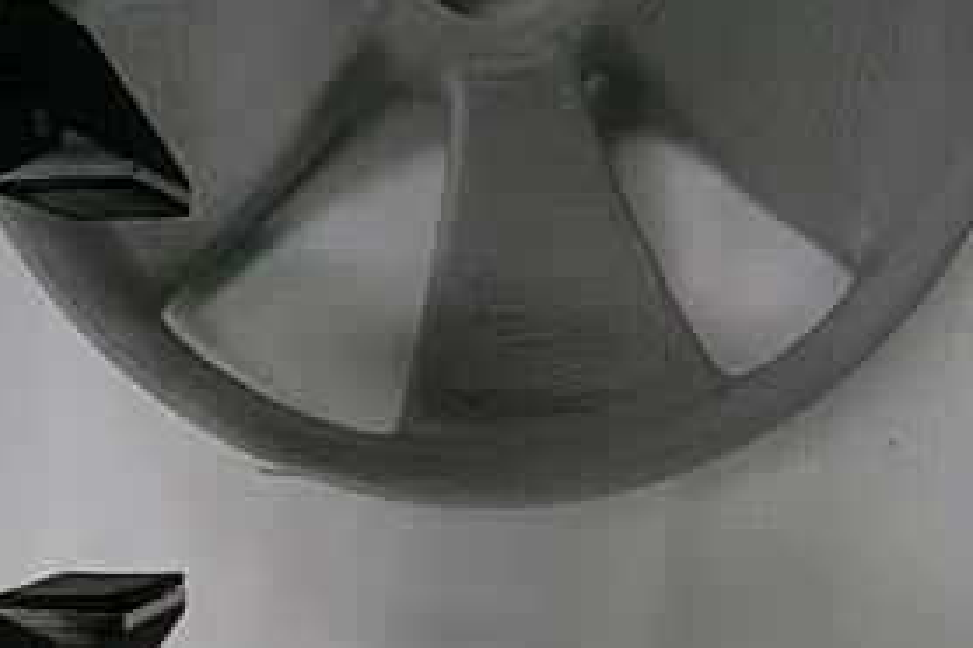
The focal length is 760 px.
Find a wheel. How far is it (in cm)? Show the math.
Location: (838, 78)
Edge pixels: (12, 236), (964, 236)
Size in pixels = 964 - 12 = 952 px
Actual size ≈ 24.0 cm
Distance from the camera = focal length × actual size / size in pixels = 760 × 24.0 / 952 = 19.2 cm
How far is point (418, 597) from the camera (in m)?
0.23
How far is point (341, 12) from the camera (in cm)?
19.6
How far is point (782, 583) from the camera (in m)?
0.23
